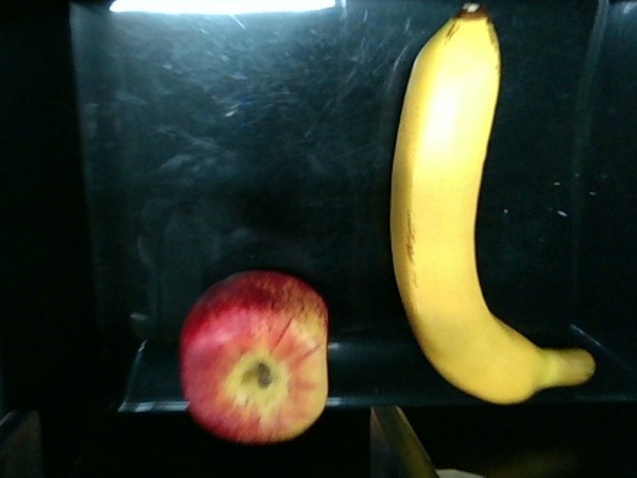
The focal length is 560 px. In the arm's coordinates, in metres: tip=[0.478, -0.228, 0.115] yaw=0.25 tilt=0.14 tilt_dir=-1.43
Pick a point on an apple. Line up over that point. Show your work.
Apple: at (256, 358)
Spot straight below the gripper: (220, 334)
Error right in the image ≈ 0.015 m
Error up in the image ≈ -0.010 m
Image right, in the arm's axes = (cos(yaw), sin(yaw)) = (cos(0.25), sin(0.25)) = (0.969, 0.247)
Image up, in the arm's axes = (-sin(yaw), cos(yaw)) = (-0.247, 0.969)
Move = error right × image right + error up × image up = 0.015 × (0.969, 0.247) + (-0.010) × (-0.247, 0.969) = (0.017, -0.006) m
Goal = tip + move = (0.478, -0.228) + (0.017, -0.006) = (0.495, -0.234) m
Distance to move = √(0.017² + (-0.006)²) = 0.018 m
Lined up before moving (within 0.02 m)? 0.018 < 0.02, so yes
